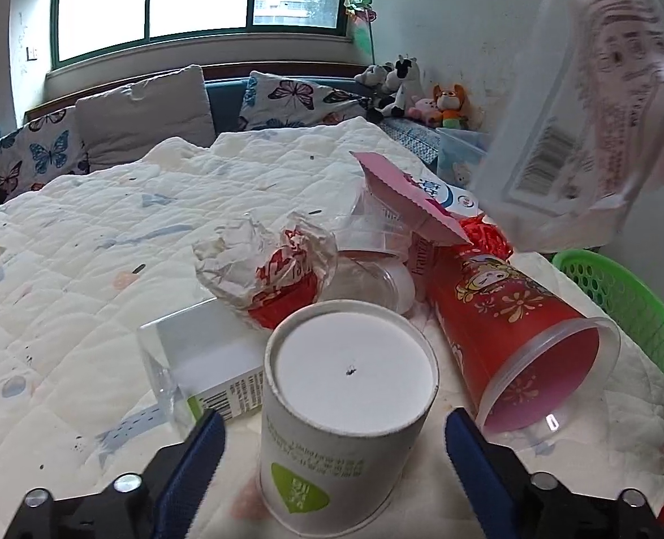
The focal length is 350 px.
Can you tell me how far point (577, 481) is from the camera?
134 mm

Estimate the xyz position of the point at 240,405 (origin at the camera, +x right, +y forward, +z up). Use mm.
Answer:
(-45, 157, -66)

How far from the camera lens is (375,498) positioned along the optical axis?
0.11 m

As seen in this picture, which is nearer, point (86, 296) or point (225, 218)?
point (86, 296)

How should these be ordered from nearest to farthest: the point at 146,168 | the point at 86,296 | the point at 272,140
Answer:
1. the point at 86,296
2. the point at 146,168
3. the point at 272,140

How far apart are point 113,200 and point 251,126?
1.22m

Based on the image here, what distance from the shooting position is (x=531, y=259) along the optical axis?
0.33 metres

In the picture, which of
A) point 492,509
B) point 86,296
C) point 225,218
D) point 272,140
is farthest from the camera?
point 272,140

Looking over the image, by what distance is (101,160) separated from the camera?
1233 mm

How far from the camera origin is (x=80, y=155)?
1.19 metres

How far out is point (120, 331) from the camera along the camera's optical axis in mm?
205

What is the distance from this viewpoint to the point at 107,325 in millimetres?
209

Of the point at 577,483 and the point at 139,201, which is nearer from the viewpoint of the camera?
the point at 577,483

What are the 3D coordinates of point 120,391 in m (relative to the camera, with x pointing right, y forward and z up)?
(-0.125, 0.168, -0.067)

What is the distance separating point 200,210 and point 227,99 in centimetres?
135.6

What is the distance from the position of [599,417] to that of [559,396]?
53 millimetres

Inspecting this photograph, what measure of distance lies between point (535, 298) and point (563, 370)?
0.201 feet

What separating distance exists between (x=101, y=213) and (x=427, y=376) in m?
0.41

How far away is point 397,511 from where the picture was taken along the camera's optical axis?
0.423 ft

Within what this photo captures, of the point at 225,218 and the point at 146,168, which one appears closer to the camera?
the point at 225,218

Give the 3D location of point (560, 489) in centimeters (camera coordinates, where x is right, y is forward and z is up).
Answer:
(5.5, 5.7, -5.0)

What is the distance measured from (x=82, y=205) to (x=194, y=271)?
25.6 centimetres

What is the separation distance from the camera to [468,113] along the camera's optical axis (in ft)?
4.46
